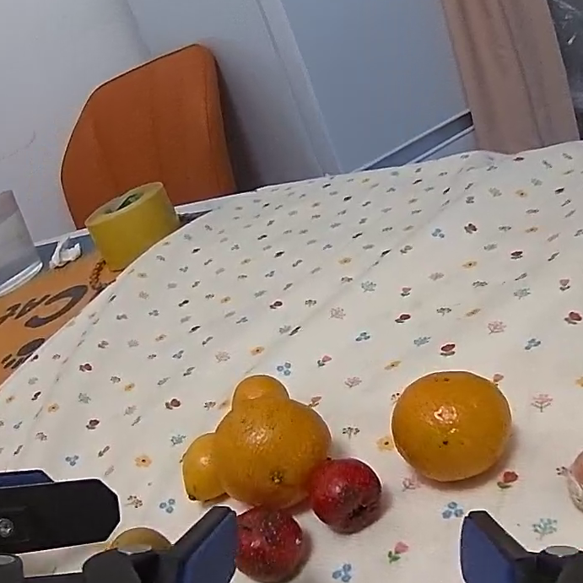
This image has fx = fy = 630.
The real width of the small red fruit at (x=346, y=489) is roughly 2.4 centimetres.
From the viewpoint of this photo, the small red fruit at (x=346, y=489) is 20.3 centimetres away.
